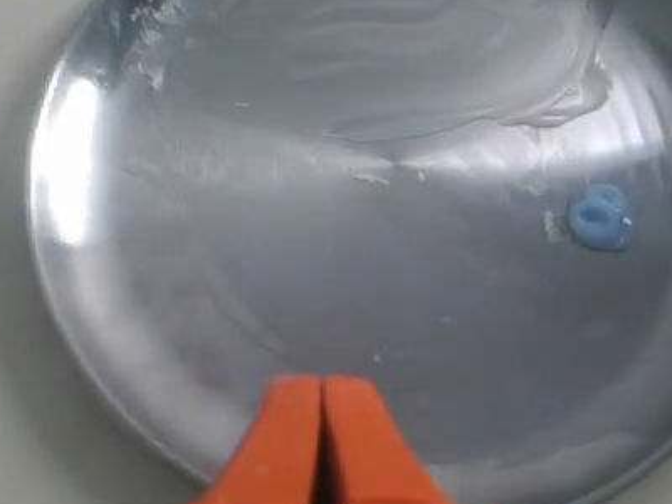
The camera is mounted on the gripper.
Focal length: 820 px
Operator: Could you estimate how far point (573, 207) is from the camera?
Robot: Point (573, 207) sits about 297 mm away.
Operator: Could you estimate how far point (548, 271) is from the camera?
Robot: Point (548, 271) sits about 289 mm away.
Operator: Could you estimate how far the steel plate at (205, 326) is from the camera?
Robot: The steel plate at (205, 326) sits about 277 mm away.
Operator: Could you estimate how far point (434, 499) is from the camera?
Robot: Point (434, 499) sits about 87 mm away.
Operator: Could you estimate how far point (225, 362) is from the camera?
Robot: Point (225, 362) sits about 273 mm away.
